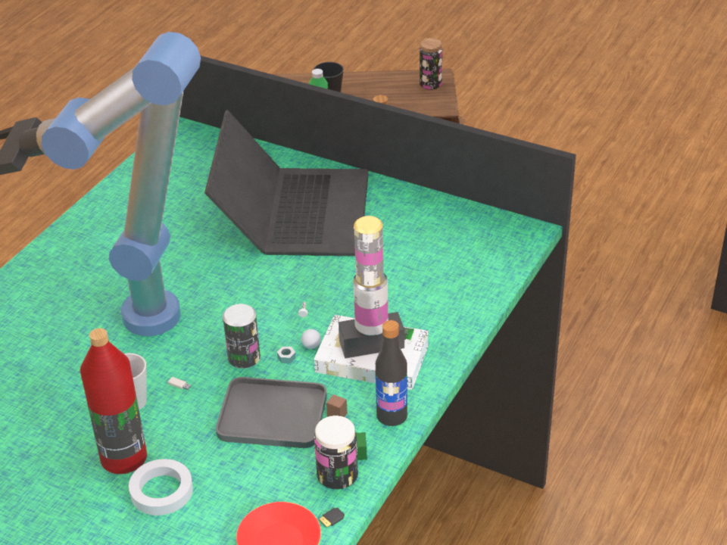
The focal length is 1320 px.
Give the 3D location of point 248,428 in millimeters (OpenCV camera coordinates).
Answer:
(-219, 297, 2523)

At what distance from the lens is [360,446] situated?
2434 millimetres

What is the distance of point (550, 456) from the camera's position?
363.8 centimetres

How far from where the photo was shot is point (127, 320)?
2.728 metres

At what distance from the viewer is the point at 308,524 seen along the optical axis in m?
2.324

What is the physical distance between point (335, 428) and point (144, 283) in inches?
22.50

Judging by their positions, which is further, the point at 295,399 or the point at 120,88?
the point at 295,399

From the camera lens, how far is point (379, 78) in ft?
12.868

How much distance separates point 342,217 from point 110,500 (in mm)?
916

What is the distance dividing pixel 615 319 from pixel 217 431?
6.197 ft

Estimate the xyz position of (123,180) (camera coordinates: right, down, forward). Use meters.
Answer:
(-0.577, -0.221, 3.169)

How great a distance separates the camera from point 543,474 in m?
3.511

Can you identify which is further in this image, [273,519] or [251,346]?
[251,346]

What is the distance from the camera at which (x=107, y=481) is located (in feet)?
7.983

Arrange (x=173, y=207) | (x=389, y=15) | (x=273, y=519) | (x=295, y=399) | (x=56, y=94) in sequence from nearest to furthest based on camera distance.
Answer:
(x=273, y=519) → (x=295, y=399) → (x=173, y=207) → (x=56, y=94) → (x=389, y=15)

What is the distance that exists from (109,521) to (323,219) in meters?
0.934

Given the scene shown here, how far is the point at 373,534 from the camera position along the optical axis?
3.445 metres
